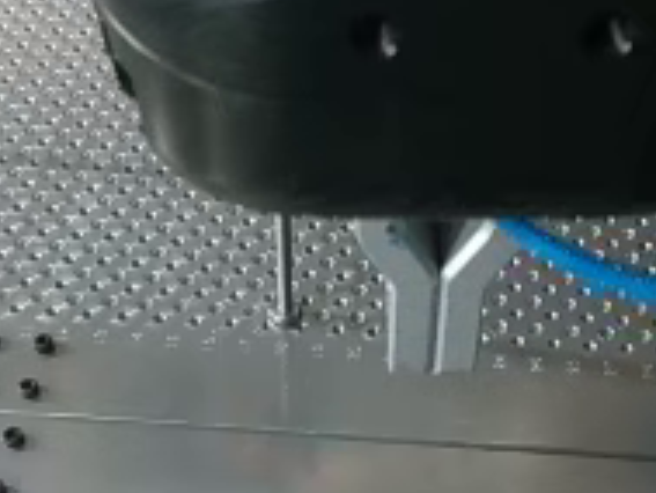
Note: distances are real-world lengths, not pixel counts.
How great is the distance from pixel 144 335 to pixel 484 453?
0.196 m

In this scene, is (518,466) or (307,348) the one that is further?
(307,348)

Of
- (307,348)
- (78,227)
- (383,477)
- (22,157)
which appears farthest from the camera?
(22,157)

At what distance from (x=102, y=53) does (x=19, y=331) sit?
0.840ft

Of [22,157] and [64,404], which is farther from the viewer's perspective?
[22,157]

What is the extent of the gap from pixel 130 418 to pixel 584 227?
0.297m

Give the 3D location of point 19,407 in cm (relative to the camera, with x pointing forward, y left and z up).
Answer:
(54.7, 15.9, -8.3)

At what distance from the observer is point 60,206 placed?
2.136 feet

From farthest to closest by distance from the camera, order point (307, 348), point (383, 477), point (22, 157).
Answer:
1. point (22, 157)
2. point (307, 348)
3. point (383, 477)

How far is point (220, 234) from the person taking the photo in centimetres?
63.8

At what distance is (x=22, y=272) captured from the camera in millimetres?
613

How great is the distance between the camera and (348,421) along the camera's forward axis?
54.4 centimetres

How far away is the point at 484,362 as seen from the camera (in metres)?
0.572

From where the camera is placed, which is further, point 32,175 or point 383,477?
point 32,175

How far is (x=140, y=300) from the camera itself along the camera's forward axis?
23.63 inches

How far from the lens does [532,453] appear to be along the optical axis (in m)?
0.532

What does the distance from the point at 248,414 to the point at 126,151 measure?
22.4 centimetres

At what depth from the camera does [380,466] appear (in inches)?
20.68

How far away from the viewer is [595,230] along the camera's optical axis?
646mm

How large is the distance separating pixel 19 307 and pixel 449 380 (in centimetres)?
24.3

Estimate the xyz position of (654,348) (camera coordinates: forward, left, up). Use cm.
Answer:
(58.1, -18.1, -5.7)

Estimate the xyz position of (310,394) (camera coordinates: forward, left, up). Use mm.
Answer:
(555, 9, -78)

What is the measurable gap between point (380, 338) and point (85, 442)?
166mm
